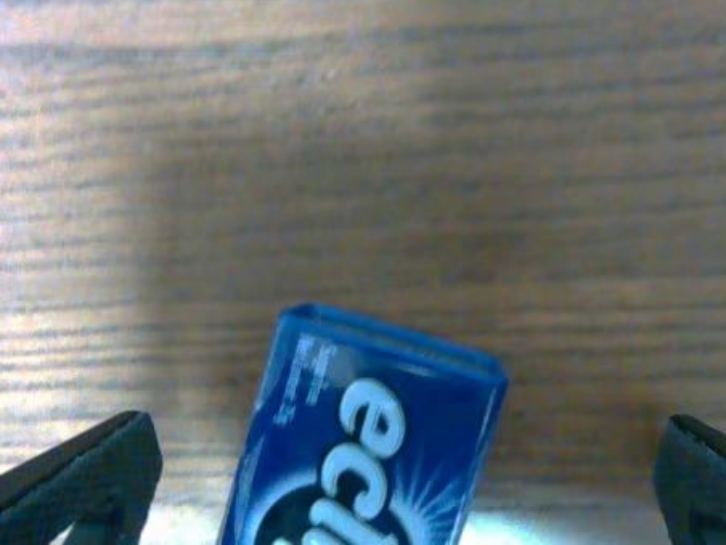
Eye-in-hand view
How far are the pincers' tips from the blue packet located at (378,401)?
1.7 cm
